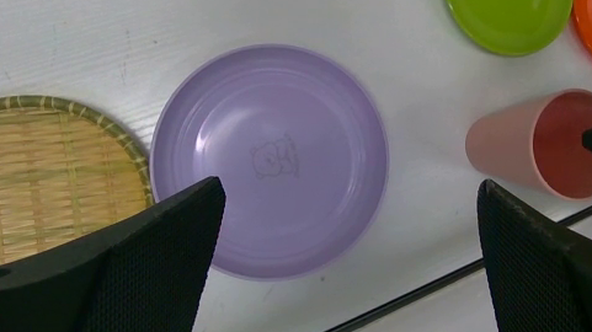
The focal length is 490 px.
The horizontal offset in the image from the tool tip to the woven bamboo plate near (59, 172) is 0.235 meters to the left.
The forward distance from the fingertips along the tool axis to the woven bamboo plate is 0.128 meters.
